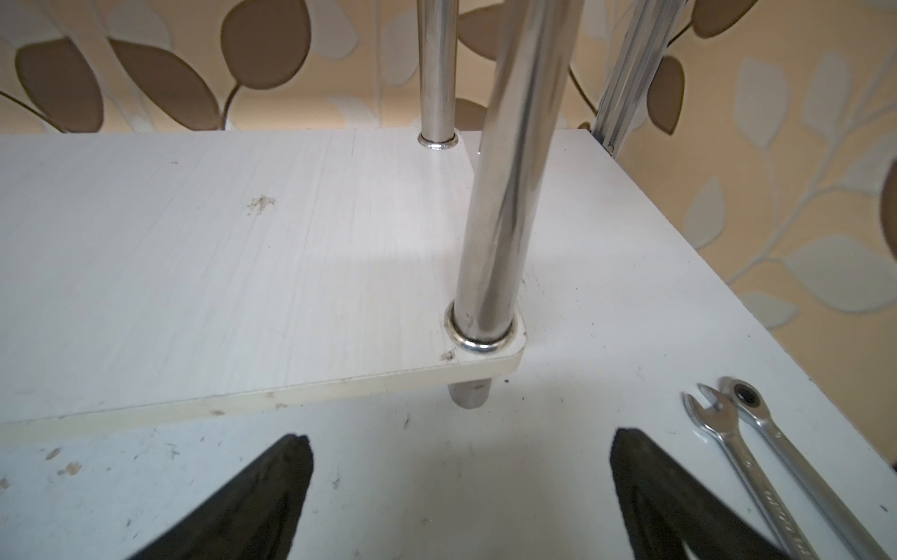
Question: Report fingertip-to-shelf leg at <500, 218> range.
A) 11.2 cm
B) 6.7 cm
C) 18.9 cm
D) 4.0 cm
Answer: B

